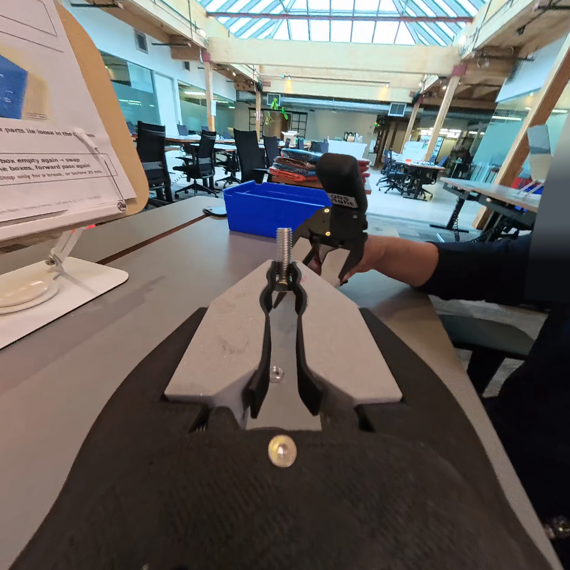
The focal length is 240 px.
[request] Which one is more in the foreground, pixel (191, 213) or pixel (286, 317)?
[reply] Pixel (286, 317) is closer.
[request] Which one is more in the foreground, pixel (391, 233) or pixel (413, 384)?
[reply] Pixel (413, 384) is closer.
[request] Which one is more in the foreground, pixel (68, 527) or pixel (69, 302)?
[reply] Pixel (68, 527) is closer.
[request] Need depth of pixel (506, 119) from the camera.
[reply] Close to 195.4 inches.
[request] From pixel (191, 213), how far is pixel (391, 233)?
[reply] Roughly 25.0 inches in a straight line.
